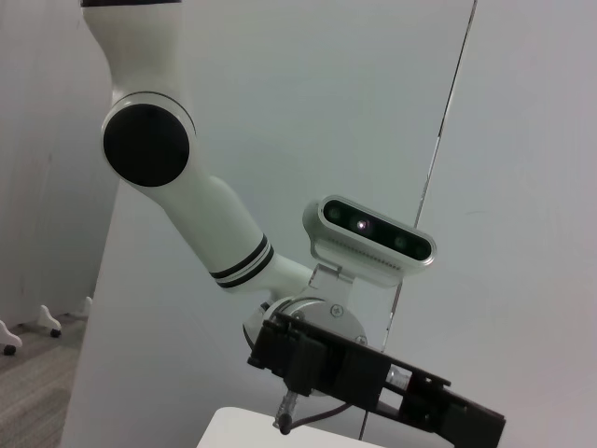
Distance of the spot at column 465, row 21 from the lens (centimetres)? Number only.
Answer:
70.2
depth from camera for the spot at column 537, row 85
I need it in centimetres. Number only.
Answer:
70.0
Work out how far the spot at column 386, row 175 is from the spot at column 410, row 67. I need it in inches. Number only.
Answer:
5.4
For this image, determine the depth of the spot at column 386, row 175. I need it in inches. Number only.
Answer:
28.6
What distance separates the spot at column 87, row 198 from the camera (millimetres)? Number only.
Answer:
3046
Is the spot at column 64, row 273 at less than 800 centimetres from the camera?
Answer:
Yes
